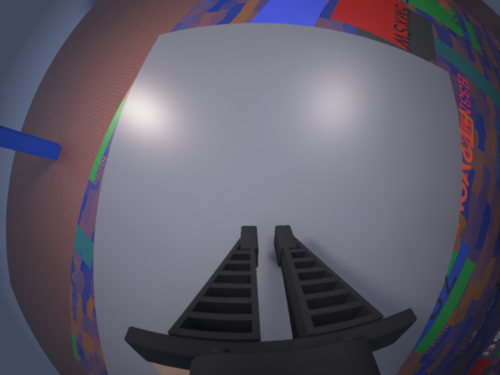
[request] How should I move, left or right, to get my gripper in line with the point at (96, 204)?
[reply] Left
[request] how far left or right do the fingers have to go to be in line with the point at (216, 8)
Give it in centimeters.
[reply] Left 4.4 centimeters
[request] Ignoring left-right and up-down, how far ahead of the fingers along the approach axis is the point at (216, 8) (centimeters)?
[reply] 12.5 centimeters
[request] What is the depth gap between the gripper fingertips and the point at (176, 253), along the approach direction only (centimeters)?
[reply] 1.4 centimeters
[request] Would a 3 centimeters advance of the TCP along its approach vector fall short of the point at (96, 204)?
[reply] Yes
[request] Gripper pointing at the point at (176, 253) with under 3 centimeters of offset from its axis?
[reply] No
